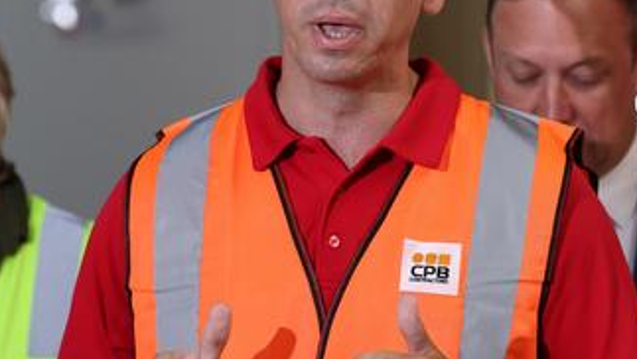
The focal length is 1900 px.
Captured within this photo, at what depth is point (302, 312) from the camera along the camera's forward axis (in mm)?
2522

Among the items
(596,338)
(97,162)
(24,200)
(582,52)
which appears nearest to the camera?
(596,338)

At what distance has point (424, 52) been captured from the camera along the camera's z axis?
7621 millimetres

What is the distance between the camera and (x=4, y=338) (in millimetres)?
3552

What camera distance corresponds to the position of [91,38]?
6.62m

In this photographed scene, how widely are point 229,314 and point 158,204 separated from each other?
41 cm

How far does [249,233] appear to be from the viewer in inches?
102

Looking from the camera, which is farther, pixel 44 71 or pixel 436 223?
pixel 44 71

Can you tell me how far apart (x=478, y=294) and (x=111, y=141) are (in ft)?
13.7

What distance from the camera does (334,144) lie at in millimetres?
2627

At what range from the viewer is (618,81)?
320 cm

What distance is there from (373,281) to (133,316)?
13.5 inches

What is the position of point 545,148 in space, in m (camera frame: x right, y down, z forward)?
(0.31, -0.04, 2.62)

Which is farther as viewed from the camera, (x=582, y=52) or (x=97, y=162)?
(x=97, y=162)

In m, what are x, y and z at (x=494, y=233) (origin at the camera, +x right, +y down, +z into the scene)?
(0.24, 0.07, 2.55)

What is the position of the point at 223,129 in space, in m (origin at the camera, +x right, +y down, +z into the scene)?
(-0.14, -0.07, 2.71)

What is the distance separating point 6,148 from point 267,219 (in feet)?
13.6

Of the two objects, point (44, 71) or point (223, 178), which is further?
point (44, 71)

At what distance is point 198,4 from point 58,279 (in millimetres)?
3085

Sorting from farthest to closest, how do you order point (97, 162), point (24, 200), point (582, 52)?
1. point (97, 162)
2. point (24, 200)
3. point (582, 52)

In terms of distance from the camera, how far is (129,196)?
2642 millimetres

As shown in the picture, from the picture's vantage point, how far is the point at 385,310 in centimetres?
252

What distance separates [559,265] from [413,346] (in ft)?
1.06
